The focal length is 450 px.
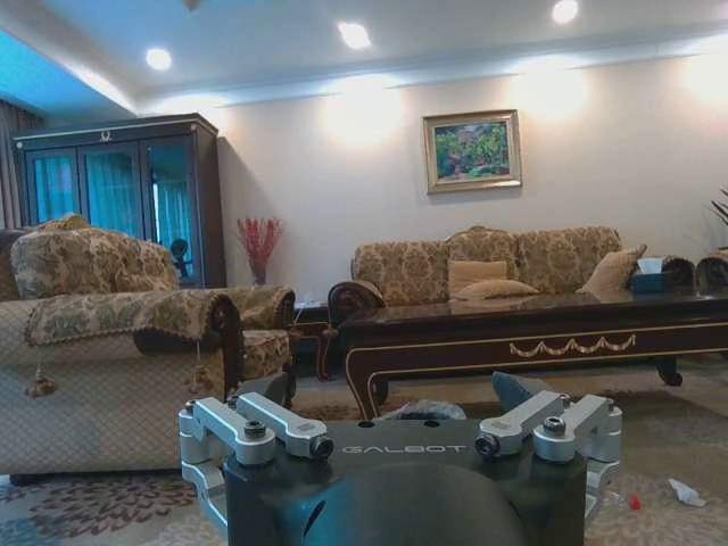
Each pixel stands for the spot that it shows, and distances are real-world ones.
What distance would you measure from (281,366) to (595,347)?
1344 mm

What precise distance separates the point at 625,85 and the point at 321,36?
2507 mm

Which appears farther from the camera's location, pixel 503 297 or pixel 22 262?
pixel 503 297

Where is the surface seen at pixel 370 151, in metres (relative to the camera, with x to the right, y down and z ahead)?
(0.010, -1.095, 3.815)

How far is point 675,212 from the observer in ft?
11.99

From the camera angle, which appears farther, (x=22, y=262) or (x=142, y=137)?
(x=142, y=137)

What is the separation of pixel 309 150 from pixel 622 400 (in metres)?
2.96

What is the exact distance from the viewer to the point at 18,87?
10.932 feet

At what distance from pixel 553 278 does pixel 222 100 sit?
10.252 feet

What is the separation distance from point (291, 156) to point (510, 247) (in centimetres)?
197.1

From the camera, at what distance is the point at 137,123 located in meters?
3.46

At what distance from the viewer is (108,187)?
358.5cm

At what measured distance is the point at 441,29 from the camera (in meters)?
3.40

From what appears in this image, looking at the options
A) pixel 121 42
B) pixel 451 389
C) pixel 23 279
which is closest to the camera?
pixel 23 279

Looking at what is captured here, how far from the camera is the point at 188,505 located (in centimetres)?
140.1

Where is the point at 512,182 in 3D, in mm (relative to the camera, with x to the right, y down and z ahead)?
(1188, -814, 3720)

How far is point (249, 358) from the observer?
1769mm

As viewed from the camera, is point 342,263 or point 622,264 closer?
point 622,264

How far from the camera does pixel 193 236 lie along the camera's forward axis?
3.52 meters

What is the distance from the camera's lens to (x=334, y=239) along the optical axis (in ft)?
12.53

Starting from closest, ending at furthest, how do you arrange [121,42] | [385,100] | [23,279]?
[23,279], [121,42], [385,100]

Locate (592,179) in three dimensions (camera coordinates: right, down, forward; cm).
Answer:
(184.1, -84.0, 369.8)

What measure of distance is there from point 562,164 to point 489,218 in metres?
0.75
